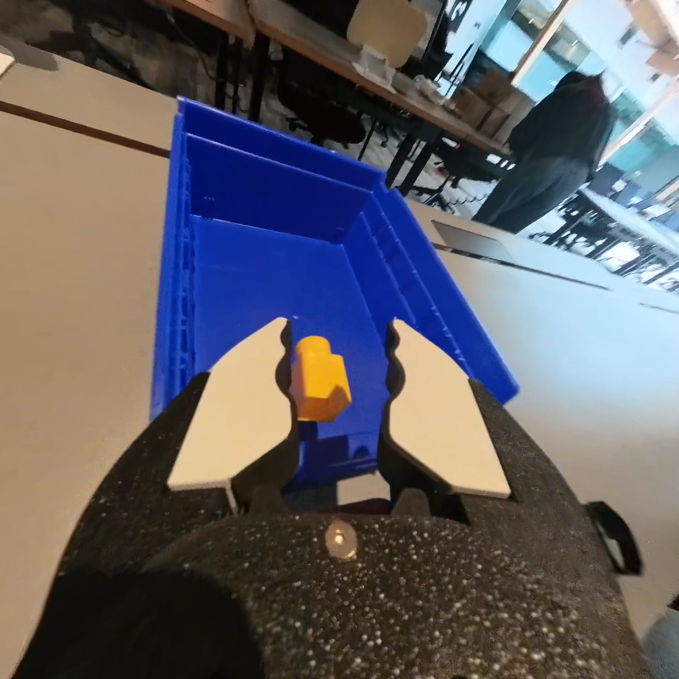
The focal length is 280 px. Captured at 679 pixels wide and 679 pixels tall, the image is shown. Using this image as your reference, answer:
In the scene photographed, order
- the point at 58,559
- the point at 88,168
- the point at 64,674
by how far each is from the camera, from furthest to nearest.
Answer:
1. the point at 88,168
2. the point at 58,559
3. the point at 64,674

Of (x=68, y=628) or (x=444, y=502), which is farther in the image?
(x=444, y=502)

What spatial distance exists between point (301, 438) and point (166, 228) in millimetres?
163

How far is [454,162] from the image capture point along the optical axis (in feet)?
7.239

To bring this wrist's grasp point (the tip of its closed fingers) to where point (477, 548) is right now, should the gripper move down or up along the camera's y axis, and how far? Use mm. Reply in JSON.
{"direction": "down", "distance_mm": 45}

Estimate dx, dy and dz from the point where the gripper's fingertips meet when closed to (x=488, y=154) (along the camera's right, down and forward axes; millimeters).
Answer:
(1007, -1237, 1780)

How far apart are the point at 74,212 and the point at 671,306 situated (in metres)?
2.140

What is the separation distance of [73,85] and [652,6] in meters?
7.762

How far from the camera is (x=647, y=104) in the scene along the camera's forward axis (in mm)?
4511

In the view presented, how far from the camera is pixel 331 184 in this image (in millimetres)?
324

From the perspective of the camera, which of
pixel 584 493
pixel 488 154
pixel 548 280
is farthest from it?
pixel 488 154

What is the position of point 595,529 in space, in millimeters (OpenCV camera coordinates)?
(286, 212, 319)

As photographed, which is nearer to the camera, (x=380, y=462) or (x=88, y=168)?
(x=380, y=462)

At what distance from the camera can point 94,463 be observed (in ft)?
0.534

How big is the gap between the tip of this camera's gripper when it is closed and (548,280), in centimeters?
84.4

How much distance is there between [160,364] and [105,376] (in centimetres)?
11.7

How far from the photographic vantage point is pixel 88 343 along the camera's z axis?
0.196 m

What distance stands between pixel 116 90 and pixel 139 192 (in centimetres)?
22.1

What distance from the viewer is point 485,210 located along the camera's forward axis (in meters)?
1.928

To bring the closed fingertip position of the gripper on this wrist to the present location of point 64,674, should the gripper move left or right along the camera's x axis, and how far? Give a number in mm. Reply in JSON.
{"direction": "left", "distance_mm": 34}

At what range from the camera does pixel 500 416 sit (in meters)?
0.078

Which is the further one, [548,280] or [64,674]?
[548,280]

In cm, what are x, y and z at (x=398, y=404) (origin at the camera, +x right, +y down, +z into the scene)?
(1.7, 1.8, 8.0)

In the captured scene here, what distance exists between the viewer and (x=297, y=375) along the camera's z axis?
0.552 feet

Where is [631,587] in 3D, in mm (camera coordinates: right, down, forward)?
(312, 265, 305)

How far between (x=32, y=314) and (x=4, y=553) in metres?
0.141

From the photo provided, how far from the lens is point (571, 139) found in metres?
1.530
